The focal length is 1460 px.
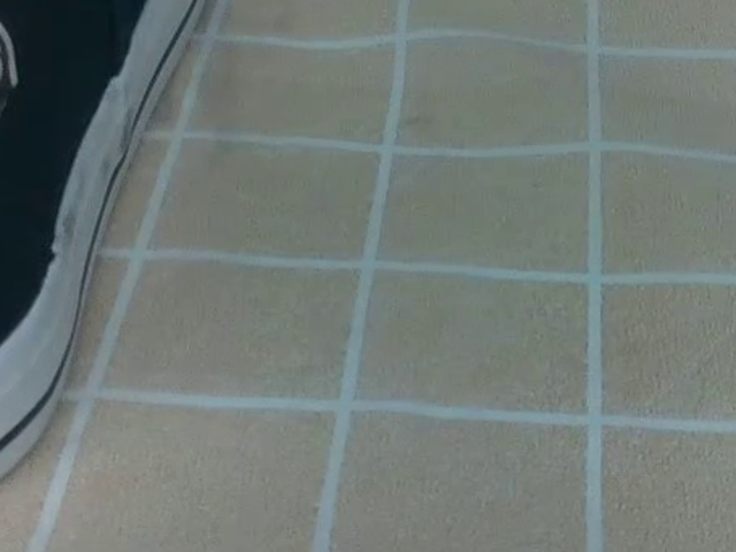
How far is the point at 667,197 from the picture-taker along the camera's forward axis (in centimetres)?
34.0

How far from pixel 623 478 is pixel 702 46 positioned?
0.15 m

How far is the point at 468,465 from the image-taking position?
28.4 cm

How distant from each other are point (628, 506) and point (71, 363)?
11.7 cm

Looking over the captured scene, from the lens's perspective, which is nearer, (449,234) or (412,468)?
(412,468)

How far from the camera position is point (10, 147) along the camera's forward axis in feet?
0.91

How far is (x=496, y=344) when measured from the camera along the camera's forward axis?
0.31 meters

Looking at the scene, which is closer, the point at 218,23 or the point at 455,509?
the point at 455,509

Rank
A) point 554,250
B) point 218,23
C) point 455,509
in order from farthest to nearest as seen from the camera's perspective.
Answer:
point 218,23
point 554,250
point 455,509

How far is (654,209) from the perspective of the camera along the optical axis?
337 mm

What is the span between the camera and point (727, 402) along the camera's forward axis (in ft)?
0.96

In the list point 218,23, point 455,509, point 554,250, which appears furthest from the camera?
point 218,23

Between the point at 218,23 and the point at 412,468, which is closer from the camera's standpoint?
the point at 412,468

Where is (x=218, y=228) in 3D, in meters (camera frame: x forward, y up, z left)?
(0.338, 0.011, 0.033)

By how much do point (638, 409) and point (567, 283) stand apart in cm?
3.9

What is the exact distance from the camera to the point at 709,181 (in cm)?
34.3

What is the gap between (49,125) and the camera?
295mm

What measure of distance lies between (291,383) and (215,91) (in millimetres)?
101

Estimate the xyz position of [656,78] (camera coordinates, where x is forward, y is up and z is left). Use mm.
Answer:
(372, 51, -74)

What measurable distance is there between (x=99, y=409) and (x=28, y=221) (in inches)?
1.66

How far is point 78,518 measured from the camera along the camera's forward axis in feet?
0.92

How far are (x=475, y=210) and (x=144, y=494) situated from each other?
0.10 m

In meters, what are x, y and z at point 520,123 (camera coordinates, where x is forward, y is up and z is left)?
(0.361, 0.038, -0.038)
